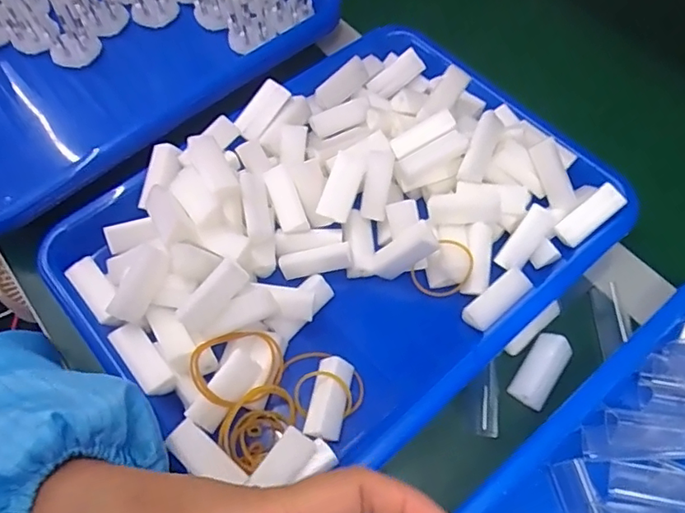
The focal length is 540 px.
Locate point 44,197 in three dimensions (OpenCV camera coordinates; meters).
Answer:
(-0.195, -0.039, 0.352)

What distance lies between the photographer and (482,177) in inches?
13.72

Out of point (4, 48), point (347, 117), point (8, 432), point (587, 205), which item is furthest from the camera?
point (4, 48)

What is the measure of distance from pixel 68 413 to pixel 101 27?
0.34 m

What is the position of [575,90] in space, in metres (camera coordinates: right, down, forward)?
(0.539, -0.386, 1.244)

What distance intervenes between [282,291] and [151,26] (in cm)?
27.3

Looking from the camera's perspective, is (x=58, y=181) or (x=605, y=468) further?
(x=58, y=181)

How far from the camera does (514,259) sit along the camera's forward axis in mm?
350

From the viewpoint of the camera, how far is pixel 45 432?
0.20 meters

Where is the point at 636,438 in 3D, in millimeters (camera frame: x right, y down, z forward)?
(165, 102, 301)

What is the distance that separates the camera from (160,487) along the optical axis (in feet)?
0.65

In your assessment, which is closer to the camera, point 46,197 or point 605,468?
point 605,468

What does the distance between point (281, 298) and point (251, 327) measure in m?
0.03

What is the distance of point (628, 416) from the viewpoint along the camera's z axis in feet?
1.00

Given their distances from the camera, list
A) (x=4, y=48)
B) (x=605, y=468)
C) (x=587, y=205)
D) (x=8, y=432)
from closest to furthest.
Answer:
(x=8, y=432) < (x=605, y=468) < (x=587, y=205) < (x=4, y=48)

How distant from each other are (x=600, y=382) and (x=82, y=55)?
17.24 inches

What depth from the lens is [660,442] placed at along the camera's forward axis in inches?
11.83

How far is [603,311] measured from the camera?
1.145 ft

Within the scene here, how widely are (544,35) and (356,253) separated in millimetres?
1041

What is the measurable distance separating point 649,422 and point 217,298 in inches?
10.01

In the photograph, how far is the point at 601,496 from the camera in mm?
286

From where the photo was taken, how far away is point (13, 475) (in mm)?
195
